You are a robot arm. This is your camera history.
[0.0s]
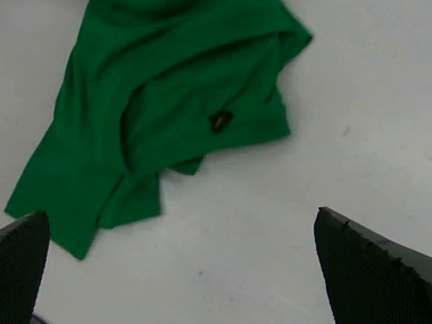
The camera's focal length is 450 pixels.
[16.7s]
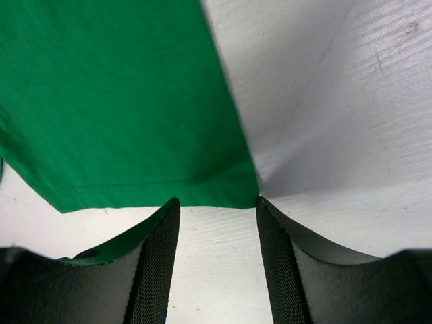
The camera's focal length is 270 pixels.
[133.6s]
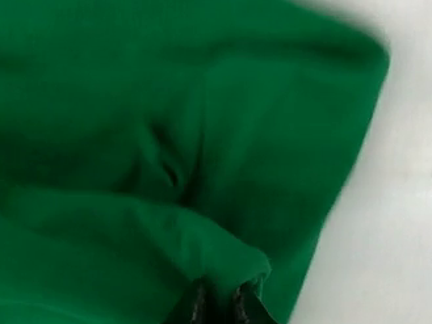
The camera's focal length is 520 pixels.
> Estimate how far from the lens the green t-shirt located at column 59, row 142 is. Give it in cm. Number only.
18.6
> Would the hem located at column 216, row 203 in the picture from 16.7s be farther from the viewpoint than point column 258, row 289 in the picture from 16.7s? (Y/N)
N
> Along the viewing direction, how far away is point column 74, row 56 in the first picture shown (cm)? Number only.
37.1
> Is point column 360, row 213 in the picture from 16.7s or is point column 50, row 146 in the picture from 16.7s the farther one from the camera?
point column 50, row 146 in the picture from 16.7s
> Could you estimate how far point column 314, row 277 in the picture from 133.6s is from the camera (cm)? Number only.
20.2
